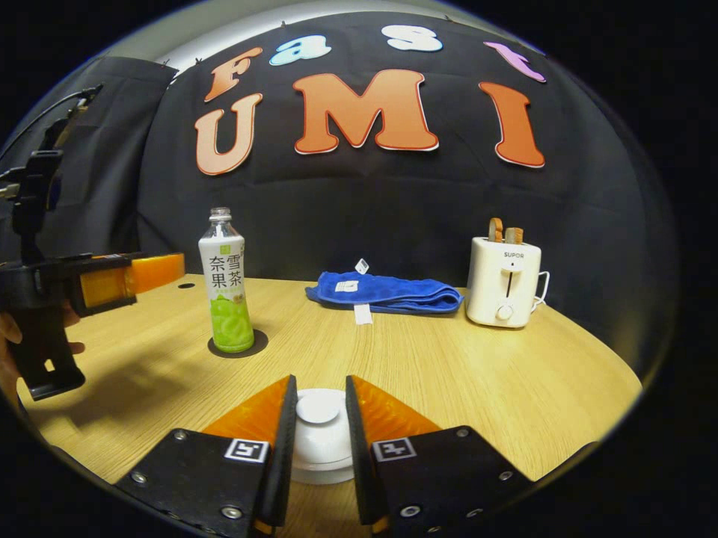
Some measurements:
[request] Check whether the distance from the camera to the teacup lid @ (x=319, y=433) is below 170 mm.
[reply] yes
[request] Tell me the distance from the camera to pixel (x=397, y=282). Give it in mm.
[reply] 519 mm
[request] Does pixel (x=421, y=136) or pixel (x=290, y=344) sit farther from the camera?
[reply] pixel (x=421, y=136)
[request] Which is closer to the camera if you compare pixel (x=265, y=132) and pixel (x=464, y=139)?
[reply] pixel (x=464, y=139)
[request] Work out whether pixel (x=179, y=327) or pixel (x=354, y=226) is the more distant one.
[reply] pixel (x=354, y=226)
